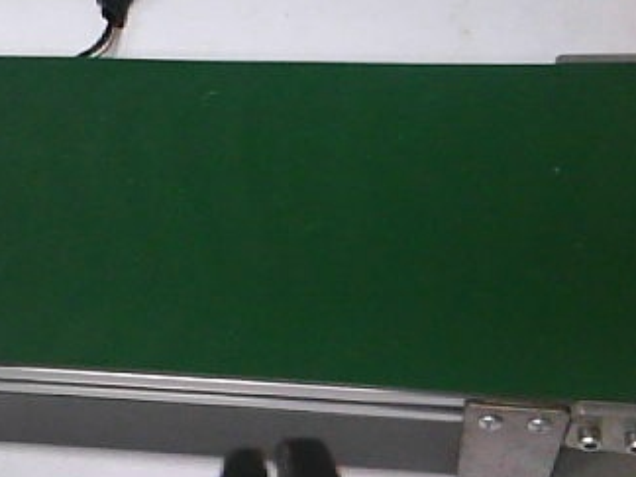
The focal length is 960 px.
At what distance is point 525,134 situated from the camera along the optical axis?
14.75 inches

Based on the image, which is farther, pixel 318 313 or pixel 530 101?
pixel 530 101

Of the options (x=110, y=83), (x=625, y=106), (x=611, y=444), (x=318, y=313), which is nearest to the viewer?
(x=611, y=444)

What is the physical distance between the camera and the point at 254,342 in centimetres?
33.2

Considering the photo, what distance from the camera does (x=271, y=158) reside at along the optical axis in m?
0.38

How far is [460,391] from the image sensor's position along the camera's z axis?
318mm

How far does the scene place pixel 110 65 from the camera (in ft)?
1.34

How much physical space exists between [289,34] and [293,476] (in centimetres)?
43.2

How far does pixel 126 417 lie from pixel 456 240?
13.7 cm

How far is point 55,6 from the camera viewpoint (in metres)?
0.54

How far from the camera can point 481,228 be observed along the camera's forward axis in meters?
0.35

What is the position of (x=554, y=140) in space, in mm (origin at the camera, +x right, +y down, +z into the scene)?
(89, -37, 373)

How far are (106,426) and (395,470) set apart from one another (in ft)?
0.37

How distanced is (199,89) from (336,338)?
13.0 cm

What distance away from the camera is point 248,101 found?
0.39 m

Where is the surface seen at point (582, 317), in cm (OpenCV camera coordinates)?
(8.8, 2.6, 33.0)

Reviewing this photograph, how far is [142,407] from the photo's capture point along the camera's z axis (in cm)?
34.3

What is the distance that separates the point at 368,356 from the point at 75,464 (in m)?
0.14

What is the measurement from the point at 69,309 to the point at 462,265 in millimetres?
141

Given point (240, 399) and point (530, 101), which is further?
point (530, 101)

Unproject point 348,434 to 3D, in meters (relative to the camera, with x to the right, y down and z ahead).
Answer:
(0.011, 0.071, 0.350)

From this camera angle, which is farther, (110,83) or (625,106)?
(110,83)

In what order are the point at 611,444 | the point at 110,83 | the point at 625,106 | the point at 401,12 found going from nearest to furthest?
1. the point at 611,444
2. the point at 625,106
3. the point at 110,83
4. the point at 401,12
